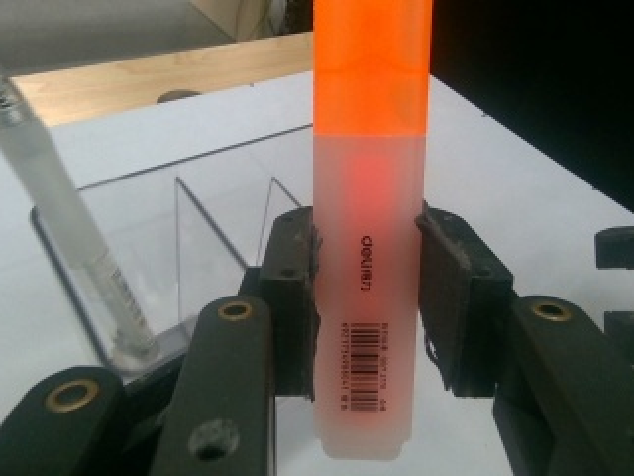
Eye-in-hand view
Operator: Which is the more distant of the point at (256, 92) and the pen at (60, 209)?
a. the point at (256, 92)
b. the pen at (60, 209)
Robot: a.
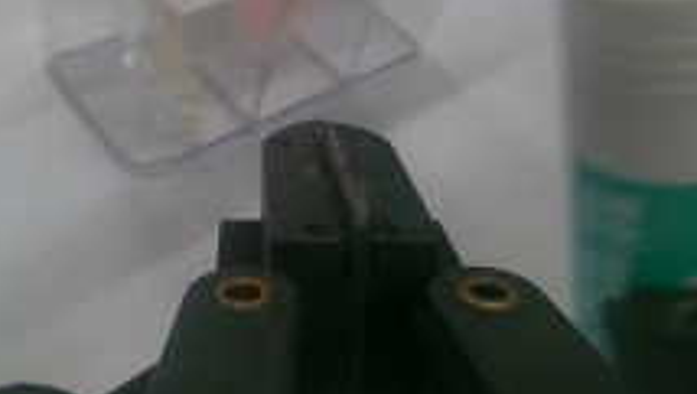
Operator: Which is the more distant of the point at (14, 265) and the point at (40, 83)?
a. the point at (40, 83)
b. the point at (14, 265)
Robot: a.
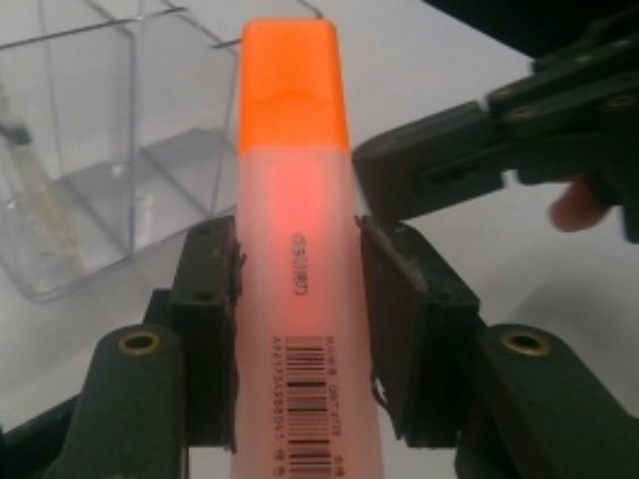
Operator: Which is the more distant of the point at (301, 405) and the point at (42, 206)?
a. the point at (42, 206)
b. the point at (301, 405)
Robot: a.
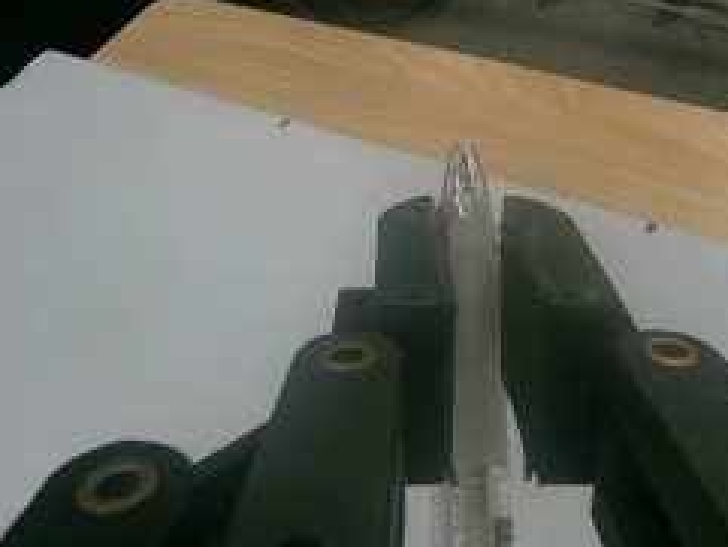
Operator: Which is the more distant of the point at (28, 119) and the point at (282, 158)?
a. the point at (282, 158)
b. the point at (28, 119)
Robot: b.
